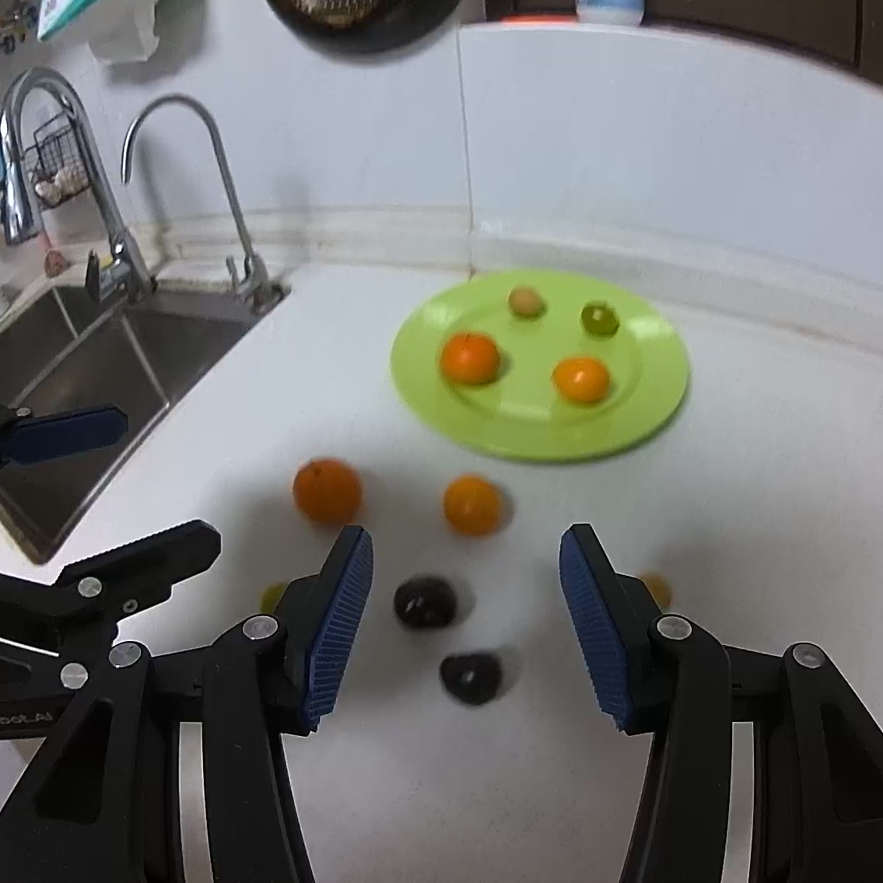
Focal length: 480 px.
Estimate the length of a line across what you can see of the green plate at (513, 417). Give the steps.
Actual size: about 21.5 cm
Edges: (390, 365), (688, 365)
Size in the image = 688 - 390 = 298 px
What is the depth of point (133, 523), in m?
0.271
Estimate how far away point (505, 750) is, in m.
0.173
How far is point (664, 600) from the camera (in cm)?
20.1
